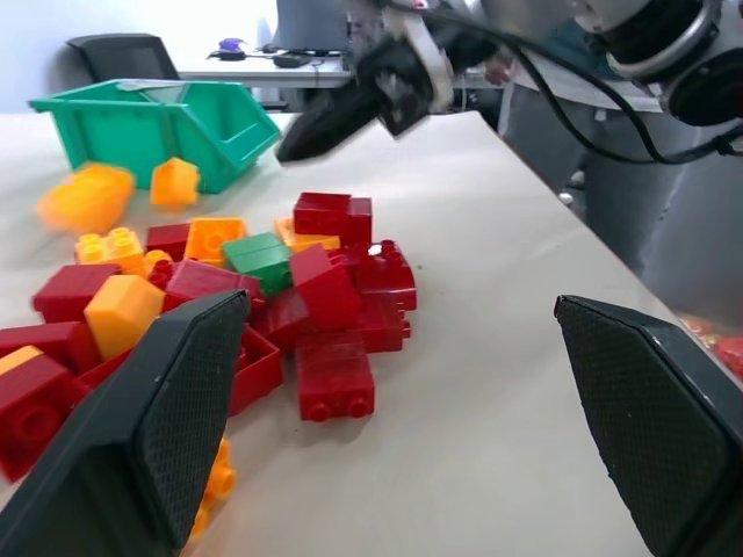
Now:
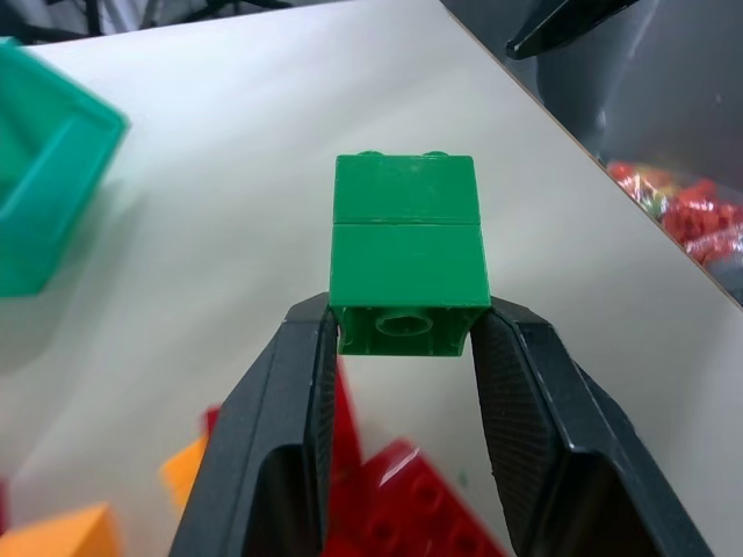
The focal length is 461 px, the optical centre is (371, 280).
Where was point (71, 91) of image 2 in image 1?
[260, 110]
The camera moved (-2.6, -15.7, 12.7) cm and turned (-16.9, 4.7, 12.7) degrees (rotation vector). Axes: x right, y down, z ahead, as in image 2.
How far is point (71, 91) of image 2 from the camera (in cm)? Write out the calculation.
Same point in image 1: (260, 110)
Lens distortion: small
Corrected for the turn = (260, 110) rotated by (16.9, -4.7, -12.7) degrees = (137, -34)
Shift in y = -34 - 91 = -125 px
Pixels from centre = -34 - 280 = -314 px
Depth = (focal length * move down - pixels from centre * move ahead) / shift = (461 * (-15.7) - (-314) * 12.7) / (-125) = (-7237.7 - (-3987.8)) / (-125) = -3249.9 / (-125) = 26.0 cm
